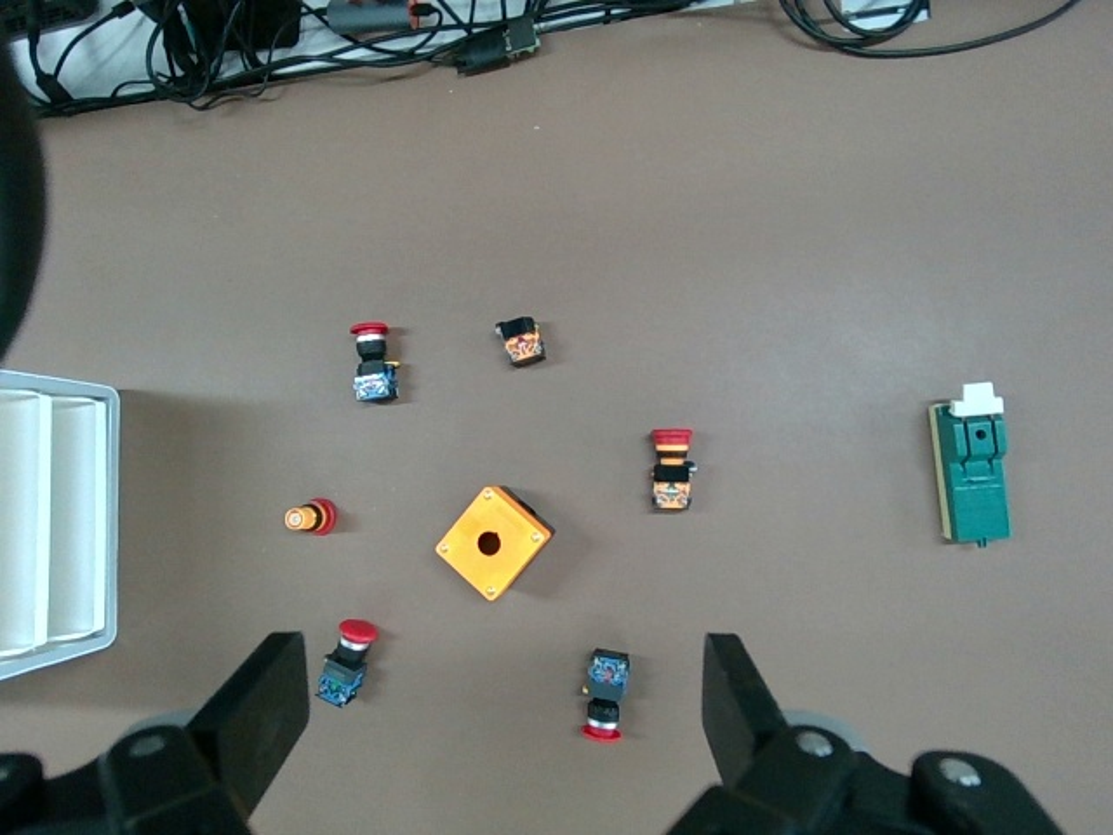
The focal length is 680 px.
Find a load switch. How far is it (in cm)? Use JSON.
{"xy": [971, 467], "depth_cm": 57.3}
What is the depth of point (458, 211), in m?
0.706
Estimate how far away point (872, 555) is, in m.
0.614
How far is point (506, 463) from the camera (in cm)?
67.7
